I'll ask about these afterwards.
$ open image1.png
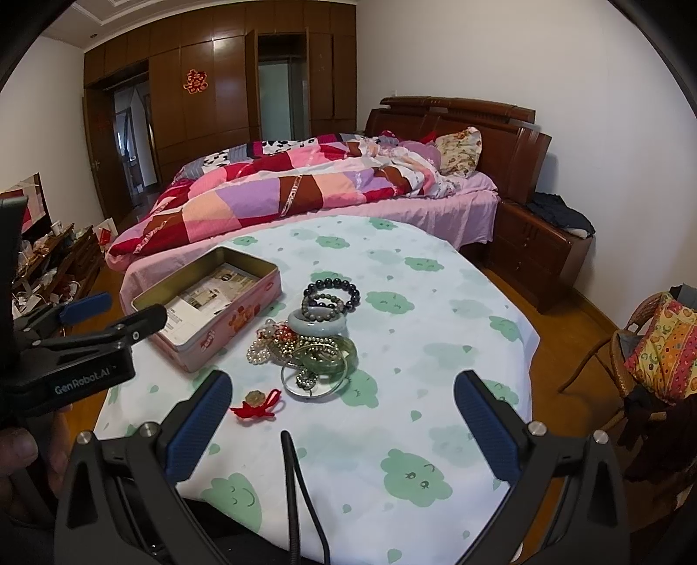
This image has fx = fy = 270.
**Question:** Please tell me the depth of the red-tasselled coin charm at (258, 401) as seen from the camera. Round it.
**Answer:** Close to 0.26 m.

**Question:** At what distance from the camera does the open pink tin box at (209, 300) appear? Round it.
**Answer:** 0.39 m from the camera.

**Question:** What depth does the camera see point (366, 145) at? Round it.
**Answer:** The camera is 1.56 m from point (366, 145).

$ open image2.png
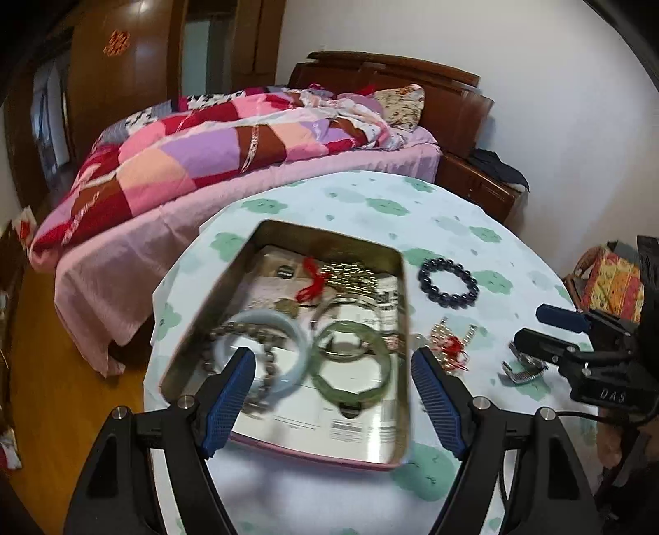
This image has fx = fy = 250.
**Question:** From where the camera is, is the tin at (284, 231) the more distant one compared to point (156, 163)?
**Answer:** no

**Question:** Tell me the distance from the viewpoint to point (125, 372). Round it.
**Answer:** Approximately 0.66 m.

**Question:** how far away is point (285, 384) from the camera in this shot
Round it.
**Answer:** Roughly 0.17 m.

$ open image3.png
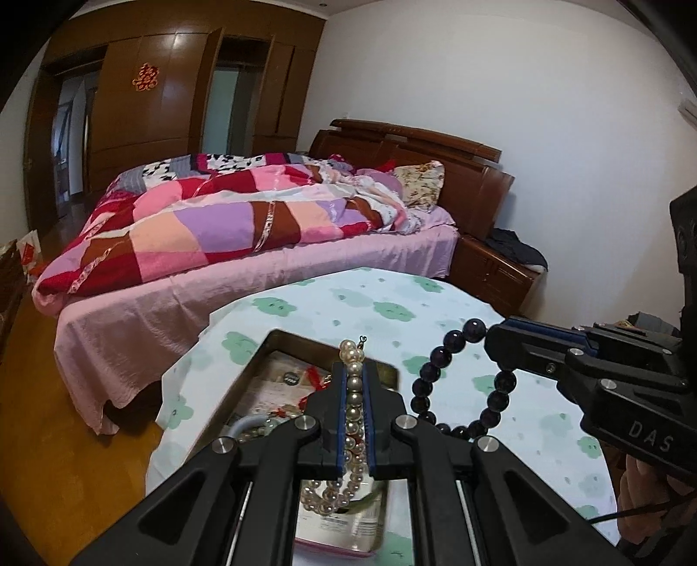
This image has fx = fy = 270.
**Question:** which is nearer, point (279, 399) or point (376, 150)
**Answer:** That's point (279, 399).

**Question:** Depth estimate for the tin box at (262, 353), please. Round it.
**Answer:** Somewhere near 0.27 m.

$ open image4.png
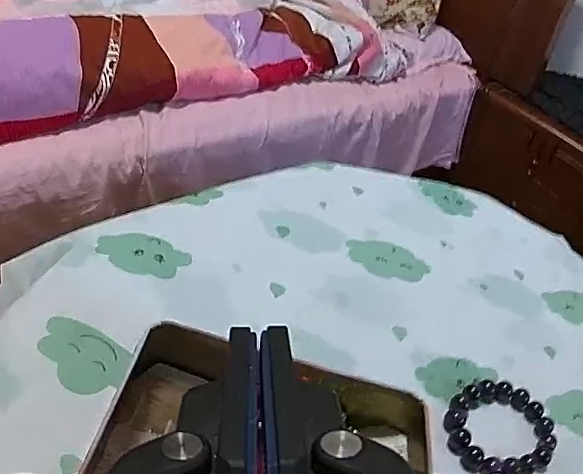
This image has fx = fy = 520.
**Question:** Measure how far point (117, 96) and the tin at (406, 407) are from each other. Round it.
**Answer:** Around 0.69 m, point to point.

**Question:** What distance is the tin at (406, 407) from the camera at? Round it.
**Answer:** Somewhere near 0.26 m.

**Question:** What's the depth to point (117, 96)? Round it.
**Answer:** 0.77 m from the camera.

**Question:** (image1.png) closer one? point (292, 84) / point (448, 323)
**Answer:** Going with point (448, 323).

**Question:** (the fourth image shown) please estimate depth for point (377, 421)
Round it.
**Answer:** 0.27 m.

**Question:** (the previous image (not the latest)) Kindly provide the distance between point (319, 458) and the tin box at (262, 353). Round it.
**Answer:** It's about 0.22 m.

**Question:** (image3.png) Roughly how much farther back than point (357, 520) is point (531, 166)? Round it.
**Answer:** Looks like 1.12 m.

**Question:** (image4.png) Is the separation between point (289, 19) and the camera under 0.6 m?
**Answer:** no

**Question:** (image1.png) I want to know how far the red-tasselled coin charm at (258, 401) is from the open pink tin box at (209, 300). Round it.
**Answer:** Estimated: 0.20 m.

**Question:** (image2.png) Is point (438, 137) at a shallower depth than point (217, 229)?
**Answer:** no

